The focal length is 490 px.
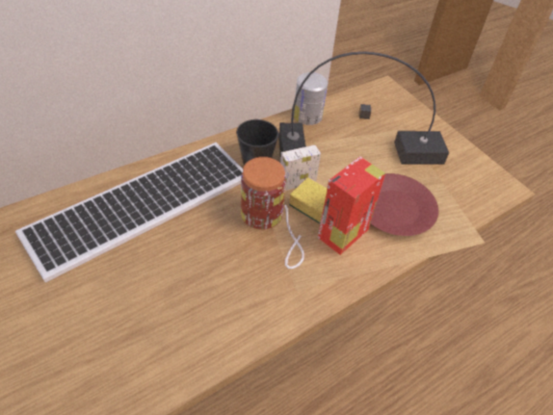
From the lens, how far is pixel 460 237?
1.00 m

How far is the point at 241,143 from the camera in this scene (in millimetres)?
1042

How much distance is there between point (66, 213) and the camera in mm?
974

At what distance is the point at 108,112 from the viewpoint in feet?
4.25

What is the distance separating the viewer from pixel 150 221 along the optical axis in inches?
38.33

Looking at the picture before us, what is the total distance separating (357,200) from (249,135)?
35.6cm

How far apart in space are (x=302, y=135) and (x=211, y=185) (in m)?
0.24

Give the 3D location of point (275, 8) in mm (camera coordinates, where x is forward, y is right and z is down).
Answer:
(1346, -4, -550)

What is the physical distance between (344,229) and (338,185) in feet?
0.32

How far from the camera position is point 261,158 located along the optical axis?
3.092 feet

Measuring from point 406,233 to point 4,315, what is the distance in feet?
2.39

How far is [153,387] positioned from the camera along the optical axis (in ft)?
2.56

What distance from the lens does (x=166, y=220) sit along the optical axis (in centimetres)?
98.9

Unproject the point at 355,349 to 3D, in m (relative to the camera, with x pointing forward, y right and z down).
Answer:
(1.710, 0.274, 0.492)

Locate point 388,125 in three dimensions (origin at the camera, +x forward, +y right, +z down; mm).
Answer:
(1232, 286, -209)

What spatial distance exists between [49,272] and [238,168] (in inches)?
16.31

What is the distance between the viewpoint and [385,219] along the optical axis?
102.2 cm

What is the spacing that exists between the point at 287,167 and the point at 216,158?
0.18m
